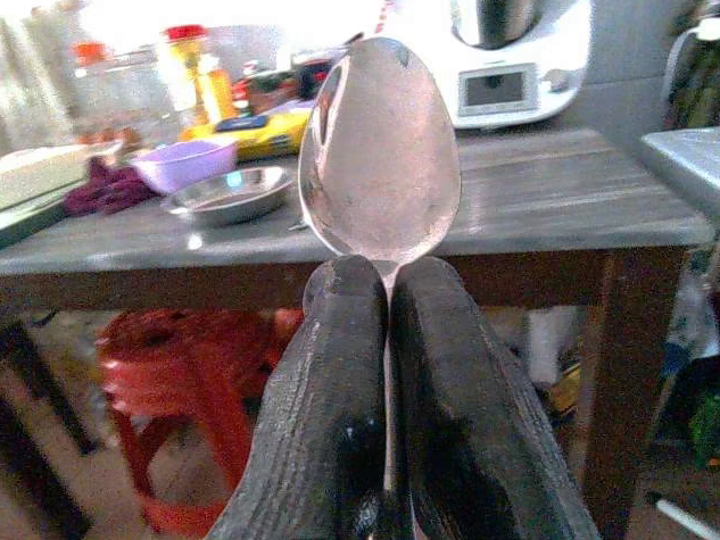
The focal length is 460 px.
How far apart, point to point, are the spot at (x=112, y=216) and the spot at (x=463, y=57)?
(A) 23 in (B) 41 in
(A)

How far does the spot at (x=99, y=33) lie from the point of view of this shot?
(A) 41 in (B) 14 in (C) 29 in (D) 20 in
(A)

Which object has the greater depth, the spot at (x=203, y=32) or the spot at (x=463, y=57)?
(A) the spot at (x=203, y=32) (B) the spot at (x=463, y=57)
(A)

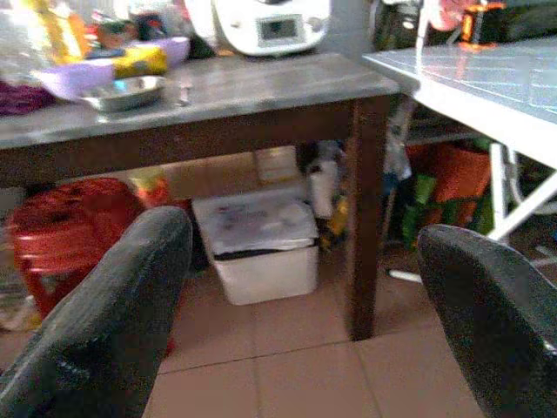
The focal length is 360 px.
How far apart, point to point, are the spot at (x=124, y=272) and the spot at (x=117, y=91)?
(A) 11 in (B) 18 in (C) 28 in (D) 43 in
(C)

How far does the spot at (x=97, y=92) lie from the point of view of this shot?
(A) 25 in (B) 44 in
(A)

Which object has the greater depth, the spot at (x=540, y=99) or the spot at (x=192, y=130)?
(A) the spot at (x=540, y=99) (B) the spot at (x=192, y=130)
(B)

